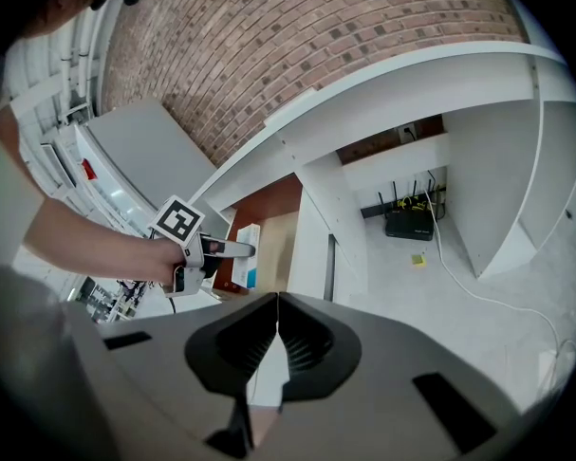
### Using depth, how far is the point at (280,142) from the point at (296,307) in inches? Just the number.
9.7

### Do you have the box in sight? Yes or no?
yes

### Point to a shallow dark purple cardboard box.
no shallow dark purple cardboard box visible

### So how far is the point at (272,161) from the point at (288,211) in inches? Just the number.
8.1

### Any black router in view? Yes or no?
yes

